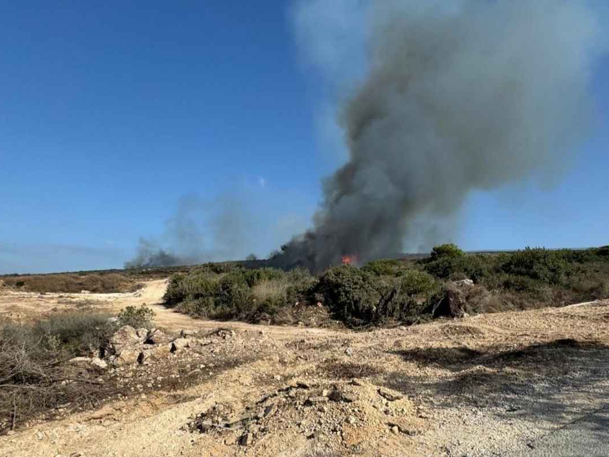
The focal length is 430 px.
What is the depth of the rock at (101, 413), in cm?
529.7
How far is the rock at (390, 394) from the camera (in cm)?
494.9
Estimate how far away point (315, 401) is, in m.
4.684
